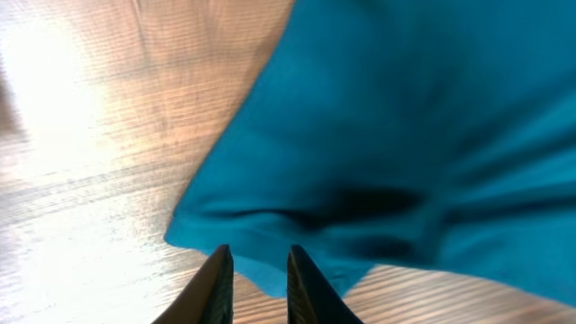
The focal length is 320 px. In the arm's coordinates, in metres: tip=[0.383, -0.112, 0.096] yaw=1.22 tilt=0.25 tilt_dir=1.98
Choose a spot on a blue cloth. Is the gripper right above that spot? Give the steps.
Blue cloth: at (393, 159)
Where the gripper would land: (229, 152)
Error right in the picture ≈ 0.115 m
Error up in the picture ≈ -0.011 m
Picture right, in the arm's axes = (cos(yaw), sin(yaw)) = (cos(1.22), sin(1.22)) = (0.344, 0.939)
Picture up, in the arm's axes = (-sin(yaw), cos(yaw)) = (-0.939, 0.344)
Move = error right · picture right + error up · picture up = 0.115 · (0.344, 0.939) + (-0.011) · (-0.939, 0.344) = (0.050, 0.104) m
New position = tip + move = (0.383, -0.112) + (0.050, 0.104) = (0.433, -0.008) m
Distance to move = √(0.050² + 0.104²) = 0.115 m
Lined up (within 0.02 m)? 0.115 ≥ 0.02, so no
